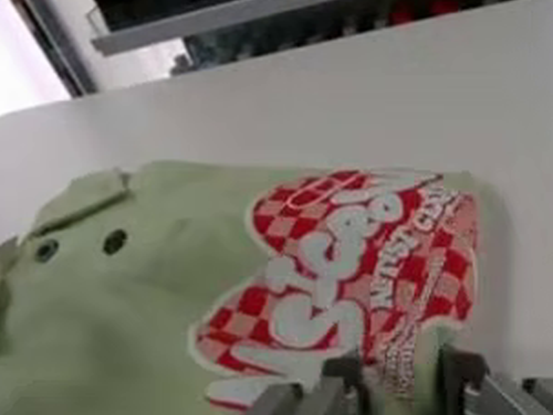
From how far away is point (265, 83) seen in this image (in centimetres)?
54.2

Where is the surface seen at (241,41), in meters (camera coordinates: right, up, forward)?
(-0.069, 0.365, 1.392)

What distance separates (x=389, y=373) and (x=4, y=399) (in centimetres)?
14.5

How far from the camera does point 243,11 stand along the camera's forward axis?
45.25 inches

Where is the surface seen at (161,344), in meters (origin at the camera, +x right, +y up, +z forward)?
(-0.046, -0.057, 0.261)

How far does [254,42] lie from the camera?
4.457ft

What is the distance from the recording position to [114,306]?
0.283 m

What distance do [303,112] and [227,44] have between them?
0.995 meters

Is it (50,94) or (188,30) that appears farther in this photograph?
(50,94)

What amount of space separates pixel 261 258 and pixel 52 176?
336 mm

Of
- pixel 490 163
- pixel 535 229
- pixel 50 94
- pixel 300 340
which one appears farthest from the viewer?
pixel 50 94

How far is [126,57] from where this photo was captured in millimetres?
2136

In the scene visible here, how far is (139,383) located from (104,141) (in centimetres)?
36.7

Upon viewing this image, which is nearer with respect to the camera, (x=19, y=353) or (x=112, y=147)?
(x=19, y=353)

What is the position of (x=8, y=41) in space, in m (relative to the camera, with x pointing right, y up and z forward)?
(-0.884, 0.556, 2.277)

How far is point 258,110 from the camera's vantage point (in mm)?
502

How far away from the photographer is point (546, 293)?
239 mm

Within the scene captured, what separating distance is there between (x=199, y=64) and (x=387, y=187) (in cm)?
123.4

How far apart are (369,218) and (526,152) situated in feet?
0.383

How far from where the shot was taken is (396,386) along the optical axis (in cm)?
22.7

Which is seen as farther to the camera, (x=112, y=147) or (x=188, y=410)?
(x=112, y=147)

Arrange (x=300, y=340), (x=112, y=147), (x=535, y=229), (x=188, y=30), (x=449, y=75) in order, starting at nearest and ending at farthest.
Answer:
1. (x=300, y=340)
2. (x=535, y=229)
3. (x=449, y=75)
4. (x=112, y=147)
5. (x=188, y=30)

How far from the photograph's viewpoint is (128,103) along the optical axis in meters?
0.636
